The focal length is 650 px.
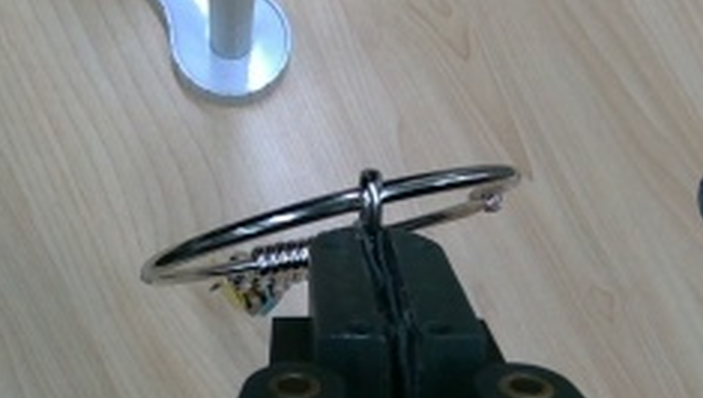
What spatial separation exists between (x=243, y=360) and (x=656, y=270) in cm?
21.9

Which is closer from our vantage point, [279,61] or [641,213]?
[279,61]

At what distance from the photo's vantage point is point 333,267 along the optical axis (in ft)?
0.32

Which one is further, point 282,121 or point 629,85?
point 629,85

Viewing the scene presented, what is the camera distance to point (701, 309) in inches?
13.73

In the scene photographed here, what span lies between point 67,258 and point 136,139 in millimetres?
65

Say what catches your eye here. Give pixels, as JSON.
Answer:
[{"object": "keyring", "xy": [369, 196]}]

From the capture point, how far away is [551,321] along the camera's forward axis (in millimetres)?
333

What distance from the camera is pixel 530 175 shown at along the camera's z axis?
344 millimetres

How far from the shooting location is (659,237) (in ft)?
1.15

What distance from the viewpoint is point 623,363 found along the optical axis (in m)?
0.34

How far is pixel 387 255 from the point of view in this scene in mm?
104

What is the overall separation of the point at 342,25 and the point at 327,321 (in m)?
0.28

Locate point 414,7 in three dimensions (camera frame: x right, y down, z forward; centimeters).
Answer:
(3.2, -9.9, 34.8)

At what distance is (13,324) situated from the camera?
0.28 m

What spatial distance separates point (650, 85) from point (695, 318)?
0.416 feet

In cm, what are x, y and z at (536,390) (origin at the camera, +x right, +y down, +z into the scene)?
(2.1, 2.1, 7.2)
